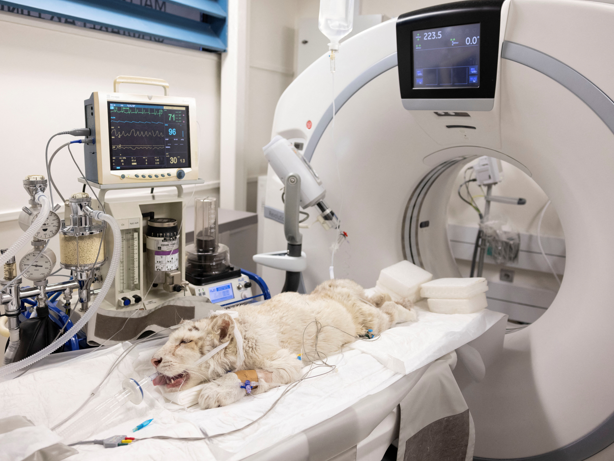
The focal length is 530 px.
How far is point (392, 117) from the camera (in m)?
1.896
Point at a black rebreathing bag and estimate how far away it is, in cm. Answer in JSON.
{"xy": [37, 335], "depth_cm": 135.5}
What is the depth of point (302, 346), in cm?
141.3
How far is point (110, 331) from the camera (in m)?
1.476
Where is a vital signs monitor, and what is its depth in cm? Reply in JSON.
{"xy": [140, 135], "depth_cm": 163.6}
